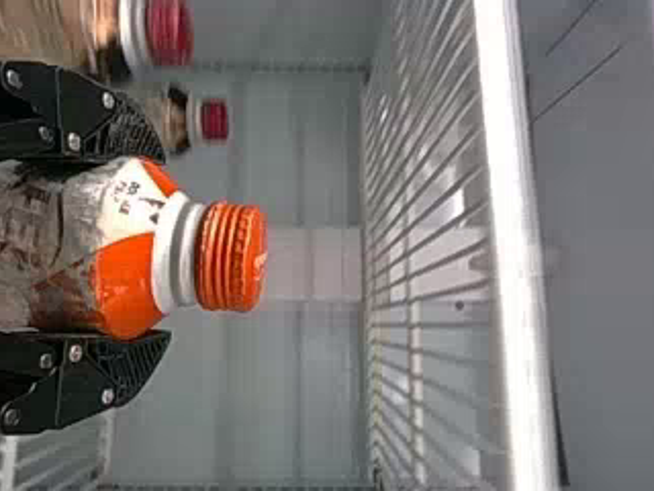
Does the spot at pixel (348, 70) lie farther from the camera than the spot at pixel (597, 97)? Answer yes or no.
yes
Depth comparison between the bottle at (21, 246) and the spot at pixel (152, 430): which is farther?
the spot at pixel (152, 430)
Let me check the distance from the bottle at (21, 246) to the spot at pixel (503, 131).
17.2 cm
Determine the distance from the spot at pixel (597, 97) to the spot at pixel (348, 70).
26.3 cm
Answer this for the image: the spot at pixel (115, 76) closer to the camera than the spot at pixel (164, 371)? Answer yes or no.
yes
